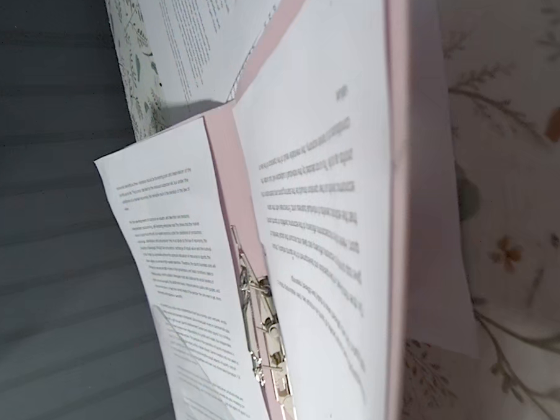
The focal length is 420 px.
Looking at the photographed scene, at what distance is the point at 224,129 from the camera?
0.27m

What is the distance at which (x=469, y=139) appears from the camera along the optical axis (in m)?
0.12

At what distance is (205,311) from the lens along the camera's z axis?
31.2cm

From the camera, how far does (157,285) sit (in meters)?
0.37

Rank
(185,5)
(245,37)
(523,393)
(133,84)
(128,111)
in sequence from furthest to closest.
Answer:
(128,111)
(133,84)
(185,5)
(245,37)
(523,393)

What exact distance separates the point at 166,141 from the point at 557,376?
0.27 m

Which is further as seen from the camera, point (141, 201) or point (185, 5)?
point (141, 201)

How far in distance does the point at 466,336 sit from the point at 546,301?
0.118ft

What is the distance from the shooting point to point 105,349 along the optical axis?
663 mm

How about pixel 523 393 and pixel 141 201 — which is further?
pixel 141 201

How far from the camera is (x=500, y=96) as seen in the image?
10.5 centimetres

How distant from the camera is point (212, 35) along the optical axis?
0.29m

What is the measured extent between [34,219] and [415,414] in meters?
0.59

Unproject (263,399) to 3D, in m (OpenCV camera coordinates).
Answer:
(-0.008, 0.110, 0.264)

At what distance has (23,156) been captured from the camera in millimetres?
627

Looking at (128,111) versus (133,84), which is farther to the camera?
(128,111)

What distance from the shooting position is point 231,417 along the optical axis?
0.31 m

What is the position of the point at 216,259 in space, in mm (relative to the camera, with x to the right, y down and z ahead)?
(-37, 30, 284)

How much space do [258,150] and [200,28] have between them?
0.399ft

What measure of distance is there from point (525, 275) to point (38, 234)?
0.64 meters

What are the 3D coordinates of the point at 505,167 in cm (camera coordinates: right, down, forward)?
(6.3, -1.2, 10.7)

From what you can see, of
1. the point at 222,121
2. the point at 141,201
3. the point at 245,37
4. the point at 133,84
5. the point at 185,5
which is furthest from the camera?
the point at 133,84

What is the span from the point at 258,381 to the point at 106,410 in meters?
0.49
